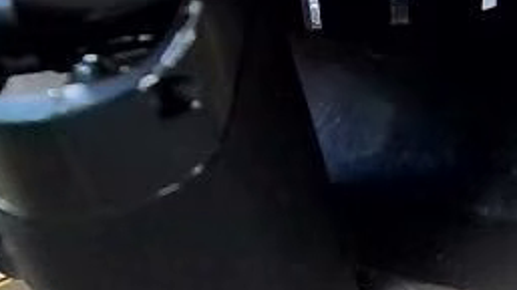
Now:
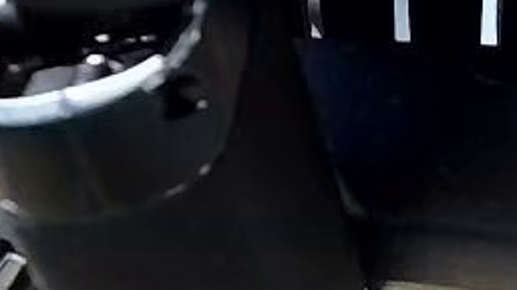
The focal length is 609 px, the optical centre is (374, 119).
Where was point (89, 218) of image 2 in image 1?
on the gripper
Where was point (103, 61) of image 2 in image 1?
on the gripper
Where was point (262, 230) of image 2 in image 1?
on the gripper
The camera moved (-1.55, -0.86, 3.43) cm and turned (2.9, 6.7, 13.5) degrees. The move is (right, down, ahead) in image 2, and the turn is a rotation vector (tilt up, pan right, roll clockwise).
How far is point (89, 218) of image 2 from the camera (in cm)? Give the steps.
Same point in image 1: it moves with the camera, so can't triangulate
Estimated depth ≈ 5.9 cm
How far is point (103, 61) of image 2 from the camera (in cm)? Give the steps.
Same point in image 1: it moves with the camera, so can't triangulate
Estimated depth ≈ 5.9 cm
